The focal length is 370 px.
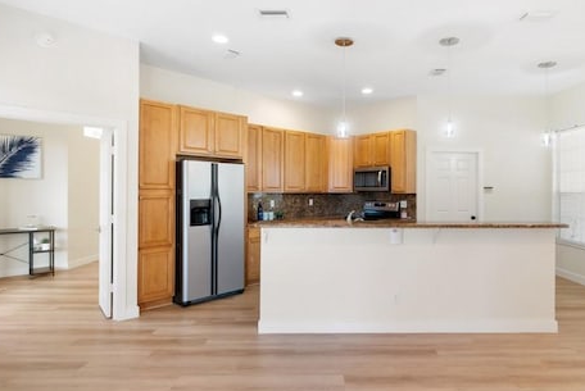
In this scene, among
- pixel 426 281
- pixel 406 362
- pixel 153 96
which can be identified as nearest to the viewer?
pixel 406 362

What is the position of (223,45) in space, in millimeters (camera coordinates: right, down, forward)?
(-701, -1591, 4015)

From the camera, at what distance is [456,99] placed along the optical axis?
224 inches

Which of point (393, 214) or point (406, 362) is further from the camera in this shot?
point (393, 214)

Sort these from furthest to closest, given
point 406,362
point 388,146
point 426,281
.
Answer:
1. point 388,146
2. point 426,281
3. point 406,362

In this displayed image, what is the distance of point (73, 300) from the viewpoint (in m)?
4.86

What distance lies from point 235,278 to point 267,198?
1644 millimetres

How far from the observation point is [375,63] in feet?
14.5

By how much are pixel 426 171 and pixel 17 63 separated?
16.7 feet

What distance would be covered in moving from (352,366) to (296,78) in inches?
147

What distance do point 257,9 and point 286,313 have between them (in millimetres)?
2763

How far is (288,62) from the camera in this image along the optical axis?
4456 mm

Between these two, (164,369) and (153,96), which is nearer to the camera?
(164,369)

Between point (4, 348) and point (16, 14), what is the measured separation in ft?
9.21

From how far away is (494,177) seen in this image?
560 centimetres

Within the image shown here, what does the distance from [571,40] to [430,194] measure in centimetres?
281

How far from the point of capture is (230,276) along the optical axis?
4862 millimetres

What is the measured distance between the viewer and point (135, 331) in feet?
12.2

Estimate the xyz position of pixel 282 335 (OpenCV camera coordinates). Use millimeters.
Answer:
(-69, 1301, 3528)

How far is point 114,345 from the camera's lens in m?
3.40

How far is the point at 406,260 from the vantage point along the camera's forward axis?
3530 millimetres

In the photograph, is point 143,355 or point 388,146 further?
point 388,146

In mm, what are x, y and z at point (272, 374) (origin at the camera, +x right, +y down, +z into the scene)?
(-127, 1299, 2756)
